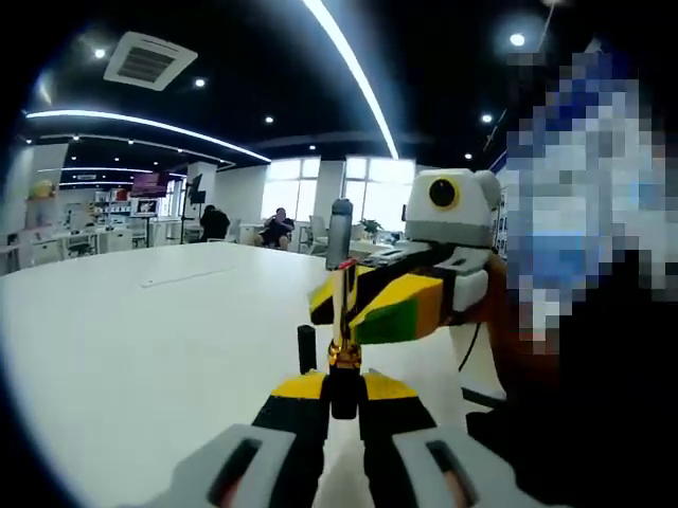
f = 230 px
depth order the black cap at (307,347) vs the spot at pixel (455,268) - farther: the black cap at (307,347)
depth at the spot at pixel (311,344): 19.5 cm
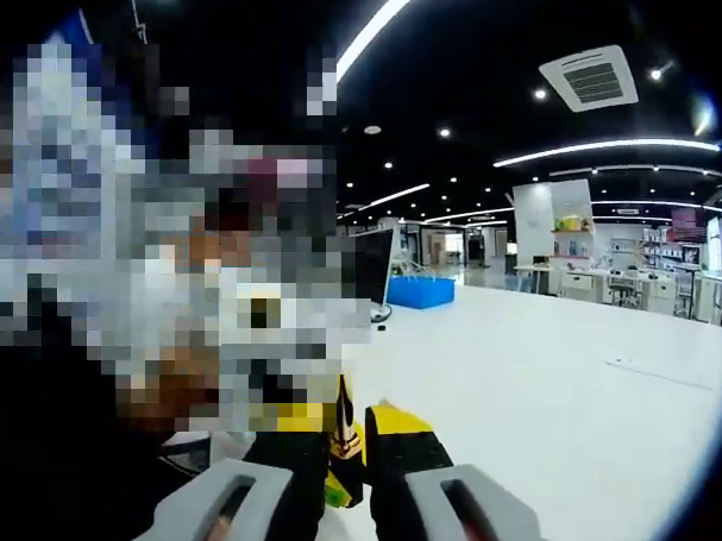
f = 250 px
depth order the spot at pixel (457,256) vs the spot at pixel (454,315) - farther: the spot at pixel (457,256)
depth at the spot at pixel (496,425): 21.4 cm
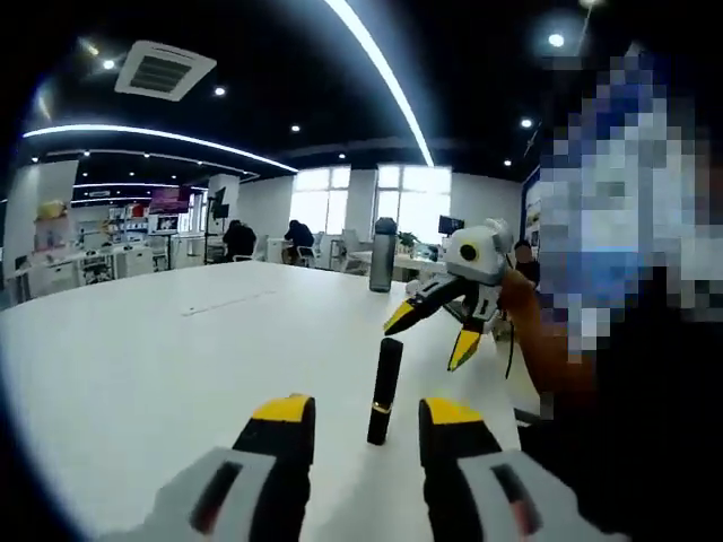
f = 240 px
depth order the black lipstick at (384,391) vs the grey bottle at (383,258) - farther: the grey bottle
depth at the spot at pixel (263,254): 346.6 cm
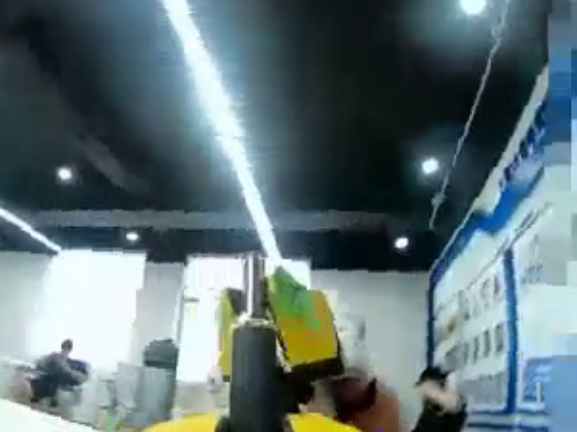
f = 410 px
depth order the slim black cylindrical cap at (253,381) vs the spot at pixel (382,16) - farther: the spot at pixel (382,16)
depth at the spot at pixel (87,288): 488.1 cm
